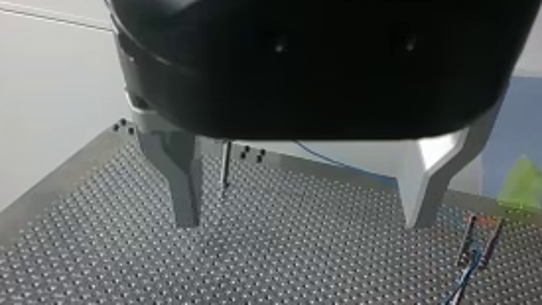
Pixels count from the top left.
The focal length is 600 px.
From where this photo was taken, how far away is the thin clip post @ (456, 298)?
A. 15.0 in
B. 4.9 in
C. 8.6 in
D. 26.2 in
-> D
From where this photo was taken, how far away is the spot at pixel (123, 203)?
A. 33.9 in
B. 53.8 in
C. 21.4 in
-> A
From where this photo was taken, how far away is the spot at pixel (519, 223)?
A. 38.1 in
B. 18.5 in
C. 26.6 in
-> A
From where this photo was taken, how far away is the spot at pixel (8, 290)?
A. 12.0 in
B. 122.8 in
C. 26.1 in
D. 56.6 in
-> C
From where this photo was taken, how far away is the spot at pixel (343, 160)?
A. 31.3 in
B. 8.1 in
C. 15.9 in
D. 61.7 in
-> D
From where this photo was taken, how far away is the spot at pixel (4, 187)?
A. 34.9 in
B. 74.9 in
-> B
